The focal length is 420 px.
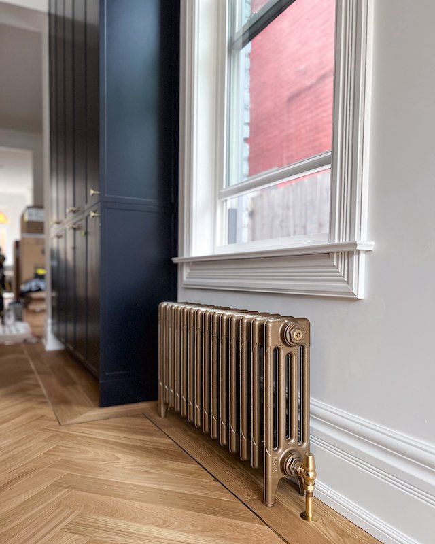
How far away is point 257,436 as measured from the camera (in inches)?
51.8

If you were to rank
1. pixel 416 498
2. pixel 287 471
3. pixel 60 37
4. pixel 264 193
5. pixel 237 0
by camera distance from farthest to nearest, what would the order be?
1. pixel 264 193
2. pixel 60 37
3. pixel 237 0
4. pixel 287 471
5. pixel 416 498

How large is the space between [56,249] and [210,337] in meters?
2.62

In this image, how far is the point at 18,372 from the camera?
2.96m

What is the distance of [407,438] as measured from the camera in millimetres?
1077

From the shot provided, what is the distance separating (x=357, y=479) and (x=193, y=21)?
2239 mm

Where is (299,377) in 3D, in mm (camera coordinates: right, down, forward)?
(269, 345, 1364)

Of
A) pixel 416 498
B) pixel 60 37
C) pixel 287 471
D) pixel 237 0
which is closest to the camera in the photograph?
pixel 416 498

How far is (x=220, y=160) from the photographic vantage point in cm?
225

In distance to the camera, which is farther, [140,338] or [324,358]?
[140,338]

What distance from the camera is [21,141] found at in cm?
777

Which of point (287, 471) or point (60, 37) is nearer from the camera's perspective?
point (287, 471)

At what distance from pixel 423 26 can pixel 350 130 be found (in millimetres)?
307

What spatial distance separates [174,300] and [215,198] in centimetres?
66

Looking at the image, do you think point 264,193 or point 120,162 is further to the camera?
point 264,193

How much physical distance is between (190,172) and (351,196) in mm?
1174

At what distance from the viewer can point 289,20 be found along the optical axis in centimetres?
462

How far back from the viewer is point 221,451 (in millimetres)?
1672

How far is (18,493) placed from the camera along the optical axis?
135 centimetres

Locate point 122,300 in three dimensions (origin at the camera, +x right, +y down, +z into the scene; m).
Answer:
(-0.53, 0.16, 2.29)

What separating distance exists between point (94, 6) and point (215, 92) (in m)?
0.84

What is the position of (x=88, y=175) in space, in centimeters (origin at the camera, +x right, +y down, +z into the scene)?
(-77, -58, 248)

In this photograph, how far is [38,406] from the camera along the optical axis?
225 centimetres
